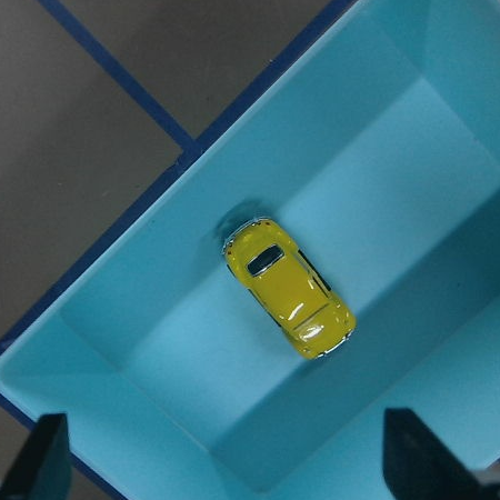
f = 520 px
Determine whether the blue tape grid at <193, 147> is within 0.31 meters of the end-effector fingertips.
yes

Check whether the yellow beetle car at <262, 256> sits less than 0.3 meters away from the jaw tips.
yes

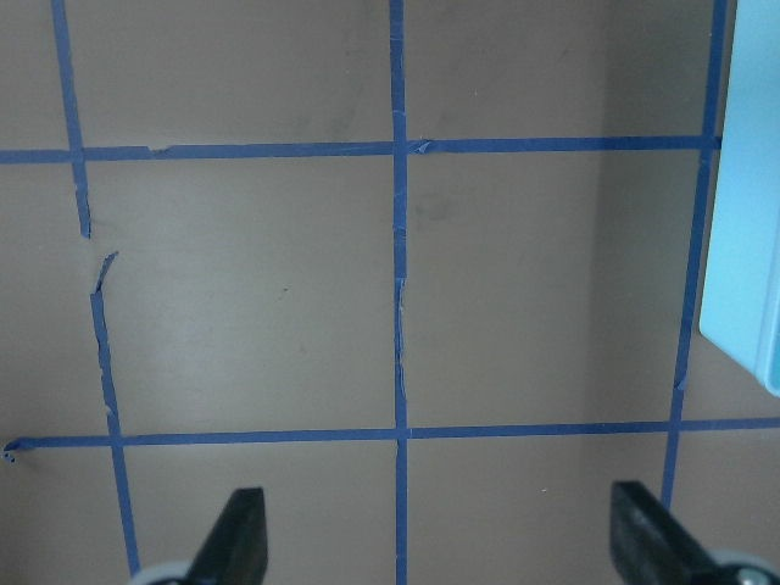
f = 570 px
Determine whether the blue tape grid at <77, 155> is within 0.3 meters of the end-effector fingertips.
no

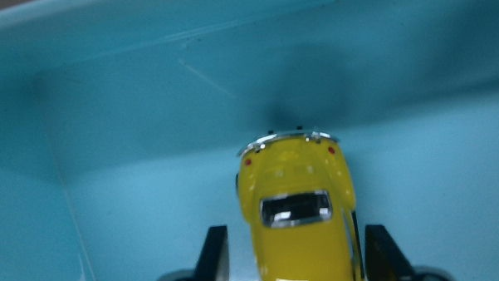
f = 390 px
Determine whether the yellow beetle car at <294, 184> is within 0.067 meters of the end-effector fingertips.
yes

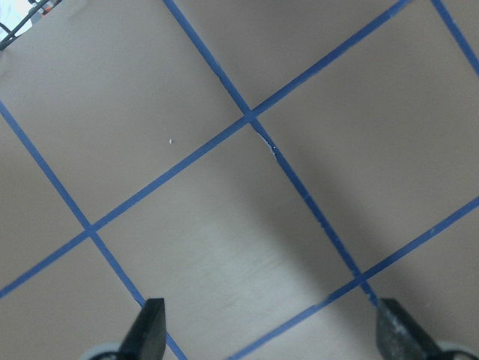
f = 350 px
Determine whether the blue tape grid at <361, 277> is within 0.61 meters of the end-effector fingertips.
yes

